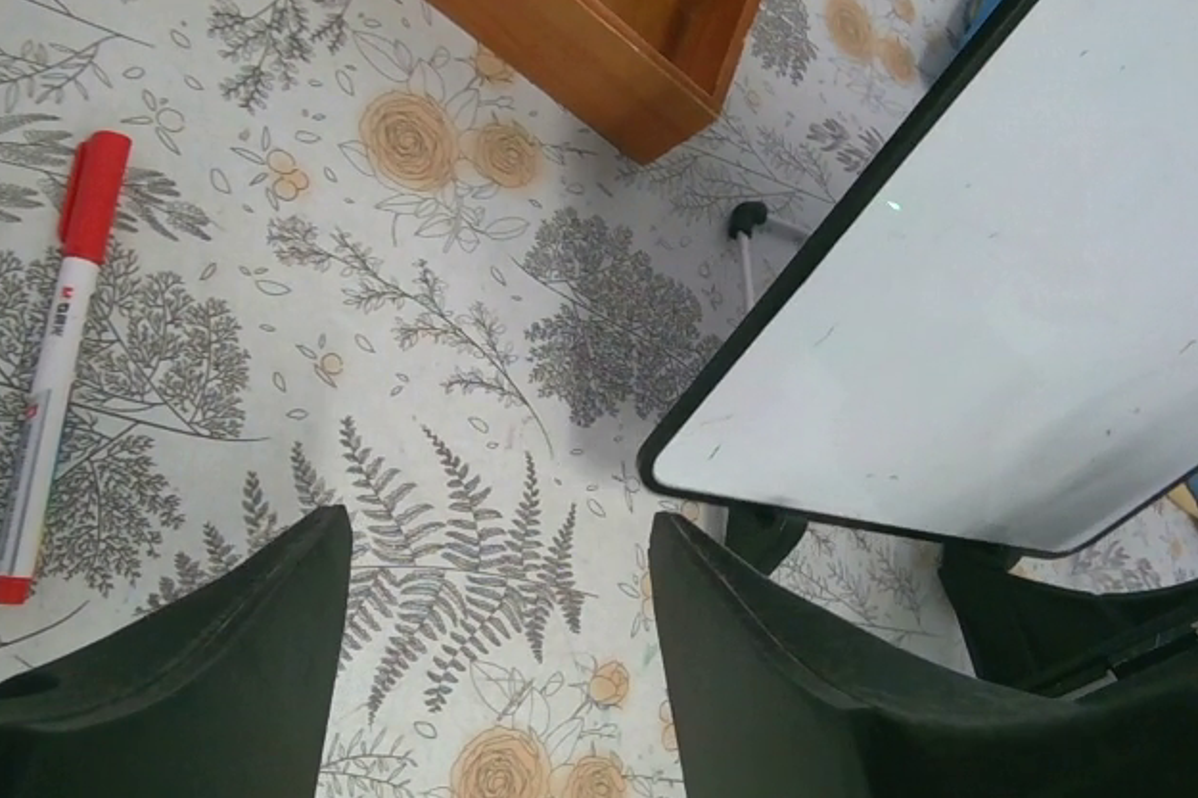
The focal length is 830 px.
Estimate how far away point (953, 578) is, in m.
0.410
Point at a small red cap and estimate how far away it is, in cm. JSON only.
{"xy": [12, 589], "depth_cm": 22.0}
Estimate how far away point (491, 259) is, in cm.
31.8
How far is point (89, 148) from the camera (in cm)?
24.5
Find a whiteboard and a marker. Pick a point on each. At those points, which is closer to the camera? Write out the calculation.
Whiteboard: pixel (1045, 327), depth: about 27.4 cm
Marker: pixel (102, 150), depth: about 24.5 cm
Compare the depths: 24.5 < 27.4
Closer: marker
